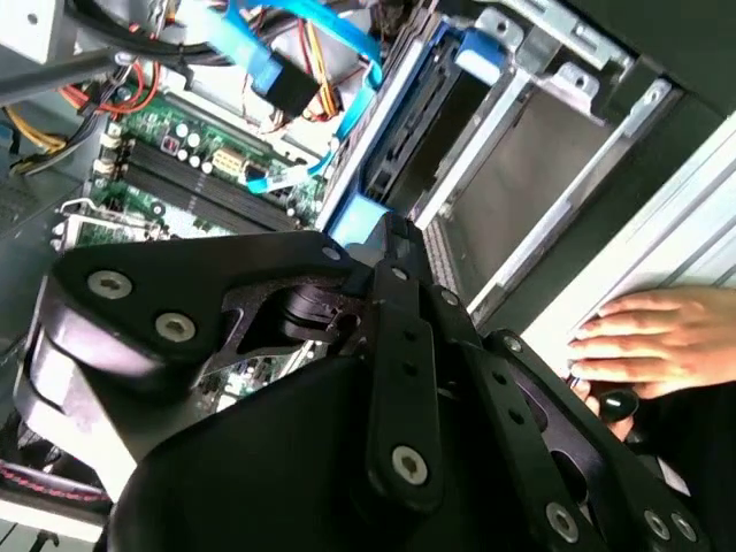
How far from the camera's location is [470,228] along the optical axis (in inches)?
12.11

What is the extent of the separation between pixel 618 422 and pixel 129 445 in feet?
1.538

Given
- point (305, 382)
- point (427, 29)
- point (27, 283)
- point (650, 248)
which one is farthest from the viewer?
point (650, 248)

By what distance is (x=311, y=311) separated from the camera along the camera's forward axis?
111mm

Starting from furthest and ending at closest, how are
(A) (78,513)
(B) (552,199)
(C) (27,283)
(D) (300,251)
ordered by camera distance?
1. (C) (27,283)
2. (A) (78,513)
3. (B) (552,199)
4. (D) (300,251)

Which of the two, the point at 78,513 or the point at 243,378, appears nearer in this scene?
the point at 78,513

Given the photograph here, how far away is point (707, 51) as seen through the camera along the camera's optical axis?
146 millimetres

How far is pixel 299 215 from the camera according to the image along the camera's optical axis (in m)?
0.348

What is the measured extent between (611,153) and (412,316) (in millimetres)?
121

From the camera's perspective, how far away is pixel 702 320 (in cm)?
37.5

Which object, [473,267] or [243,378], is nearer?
[473,267]

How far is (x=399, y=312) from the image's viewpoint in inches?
3.90

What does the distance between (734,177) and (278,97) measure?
382mm

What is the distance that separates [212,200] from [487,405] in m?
0.299

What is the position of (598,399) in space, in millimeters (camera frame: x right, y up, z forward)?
(212, -115, 412)

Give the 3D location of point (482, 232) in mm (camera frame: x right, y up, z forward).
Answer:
(73, 26, 286)

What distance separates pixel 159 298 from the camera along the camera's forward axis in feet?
0.245

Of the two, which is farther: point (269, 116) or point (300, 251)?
point (269, 116)

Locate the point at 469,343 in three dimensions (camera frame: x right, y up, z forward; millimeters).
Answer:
(25, -17, 112)

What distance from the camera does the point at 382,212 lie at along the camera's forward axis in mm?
194

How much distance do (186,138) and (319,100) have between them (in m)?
0.114

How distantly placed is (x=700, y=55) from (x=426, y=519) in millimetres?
169

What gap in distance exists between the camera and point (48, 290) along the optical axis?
67 mm
